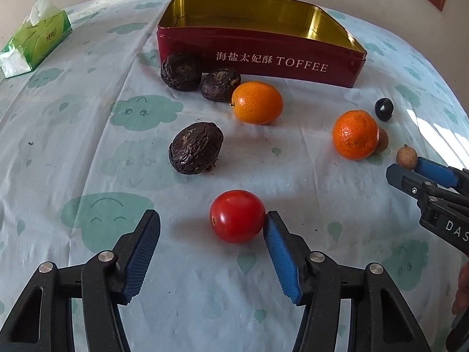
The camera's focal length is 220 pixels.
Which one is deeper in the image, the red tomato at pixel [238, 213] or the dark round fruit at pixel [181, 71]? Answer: the dark round fruit
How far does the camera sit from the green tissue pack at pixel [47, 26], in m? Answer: 0.237 meters
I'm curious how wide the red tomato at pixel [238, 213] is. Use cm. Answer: 3.0 centimeters
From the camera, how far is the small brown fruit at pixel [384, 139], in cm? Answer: 14.9 centimeters
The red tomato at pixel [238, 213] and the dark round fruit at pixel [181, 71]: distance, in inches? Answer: 5.3 inches
